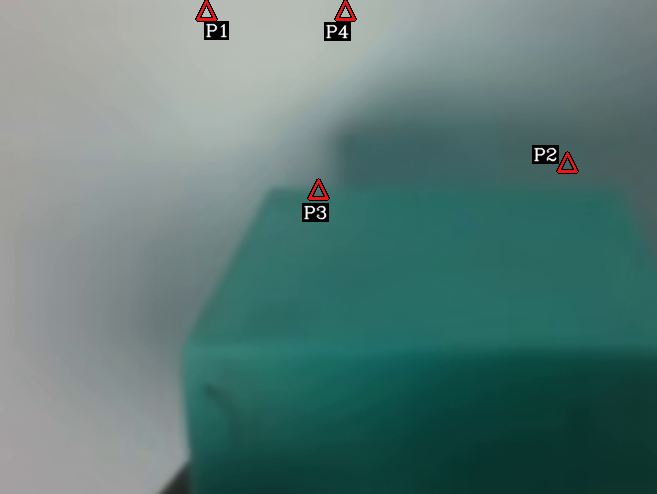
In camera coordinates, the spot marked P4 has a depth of 12.2 cm.
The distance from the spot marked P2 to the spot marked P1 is 5.0 cm.
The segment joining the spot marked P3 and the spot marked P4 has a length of 2.4 cm.
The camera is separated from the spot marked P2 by 12.7 cm.
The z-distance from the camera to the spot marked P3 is 13.2 cm.
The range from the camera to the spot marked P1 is 12.5 cm.
